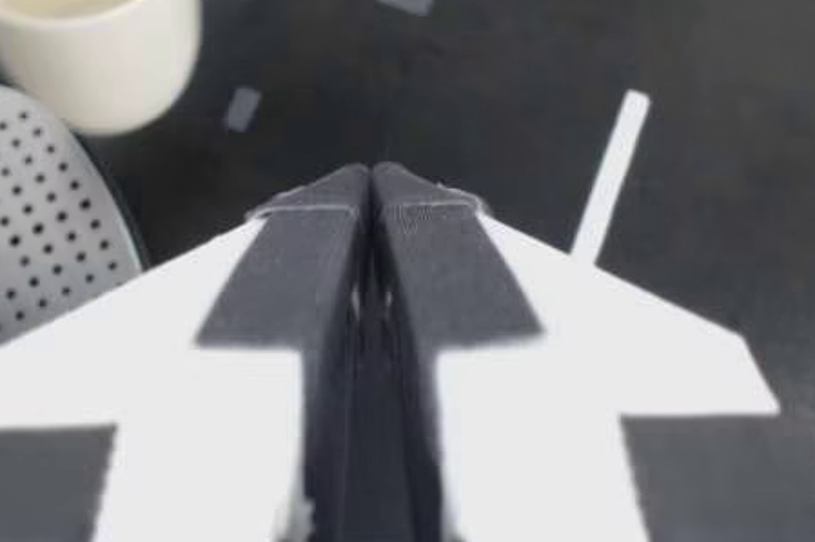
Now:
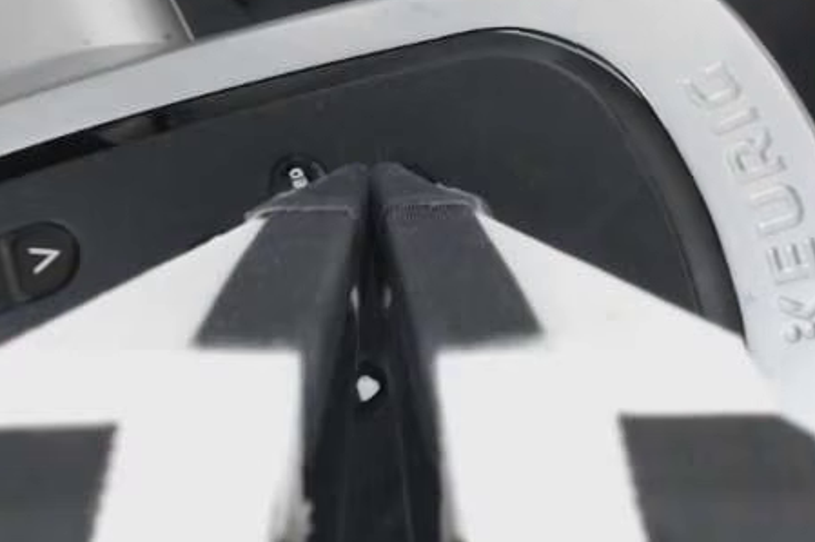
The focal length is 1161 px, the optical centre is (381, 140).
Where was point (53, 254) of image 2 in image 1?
out of view
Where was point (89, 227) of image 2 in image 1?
out of view
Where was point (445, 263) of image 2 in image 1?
on the gripper
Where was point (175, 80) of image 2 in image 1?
out of view
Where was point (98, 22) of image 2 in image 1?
out of view
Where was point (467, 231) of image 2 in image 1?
on the gripper
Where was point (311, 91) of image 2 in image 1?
out of view
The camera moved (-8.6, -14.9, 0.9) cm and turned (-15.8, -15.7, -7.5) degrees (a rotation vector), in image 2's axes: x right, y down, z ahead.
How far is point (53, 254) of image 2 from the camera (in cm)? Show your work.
Same point in image 1: out of view, so can't triangulate
Depth by eye ≈ 17.5 cm
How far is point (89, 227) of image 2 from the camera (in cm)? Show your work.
Same point in image 1: out of view, so can't triangulate
Depth by eye ≈ 17.7 cm
